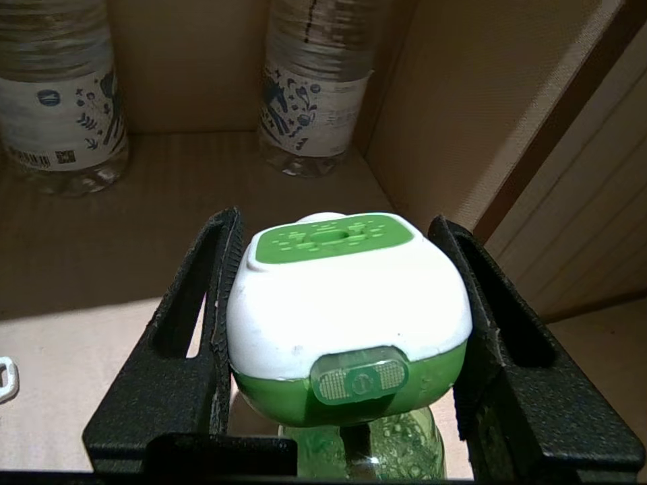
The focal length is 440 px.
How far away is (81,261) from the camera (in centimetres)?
22.8

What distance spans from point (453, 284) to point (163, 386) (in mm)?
53

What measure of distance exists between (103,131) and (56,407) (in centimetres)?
14.5

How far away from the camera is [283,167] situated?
304 mm

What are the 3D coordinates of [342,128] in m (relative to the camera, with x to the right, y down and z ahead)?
(0.011, -0.074, 0.283)

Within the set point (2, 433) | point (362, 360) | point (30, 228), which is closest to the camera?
point (362, 360)

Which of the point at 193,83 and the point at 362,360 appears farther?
the point at 193,83

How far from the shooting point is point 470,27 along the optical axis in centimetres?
22.0

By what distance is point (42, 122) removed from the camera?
0.691 feet

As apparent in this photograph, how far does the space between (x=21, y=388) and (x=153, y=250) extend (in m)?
0.092

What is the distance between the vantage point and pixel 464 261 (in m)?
0.093

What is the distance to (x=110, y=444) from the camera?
0.059m

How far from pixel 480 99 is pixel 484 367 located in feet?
0.581

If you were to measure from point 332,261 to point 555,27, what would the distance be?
0.523 feet

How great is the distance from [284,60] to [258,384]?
220mm

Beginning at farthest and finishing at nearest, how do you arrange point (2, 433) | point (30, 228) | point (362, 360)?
point (30, 228) > point (2, 433) > point (362, 360)

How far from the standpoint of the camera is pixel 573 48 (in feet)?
0.558

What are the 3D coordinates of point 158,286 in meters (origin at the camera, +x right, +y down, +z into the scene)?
(-0.090, 0.024, 0.229)

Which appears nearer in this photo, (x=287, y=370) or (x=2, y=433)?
(x=287, y=370)

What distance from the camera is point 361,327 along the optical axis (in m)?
0.072

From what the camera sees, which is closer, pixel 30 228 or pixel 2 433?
pixel 2 433

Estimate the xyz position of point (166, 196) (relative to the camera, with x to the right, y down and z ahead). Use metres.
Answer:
(-0.101, -0.029, 0.271)

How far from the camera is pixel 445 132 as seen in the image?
0.812 feet
